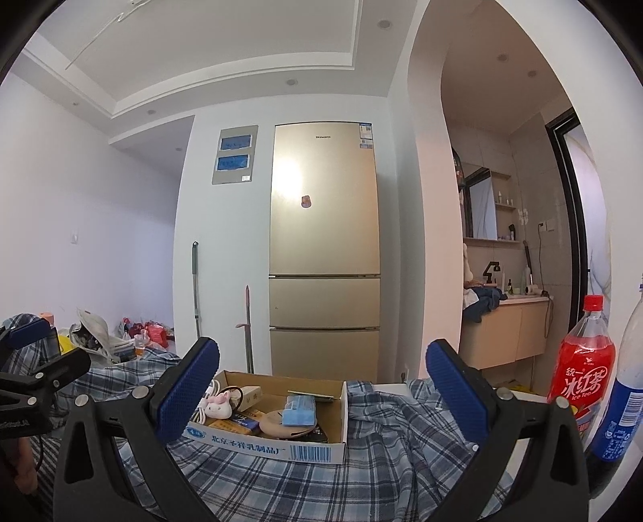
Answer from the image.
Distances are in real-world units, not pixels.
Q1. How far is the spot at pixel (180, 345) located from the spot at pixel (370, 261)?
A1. 62.7 inches

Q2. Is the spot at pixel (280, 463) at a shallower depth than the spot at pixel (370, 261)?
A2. yep

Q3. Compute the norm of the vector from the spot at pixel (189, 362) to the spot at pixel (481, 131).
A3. 98.0 inches

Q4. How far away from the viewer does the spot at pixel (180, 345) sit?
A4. 65.9 inches

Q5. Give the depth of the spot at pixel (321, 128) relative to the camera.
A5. 45.5 inches

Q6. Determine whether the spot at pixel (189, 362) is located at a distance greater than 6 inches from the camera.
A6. nope

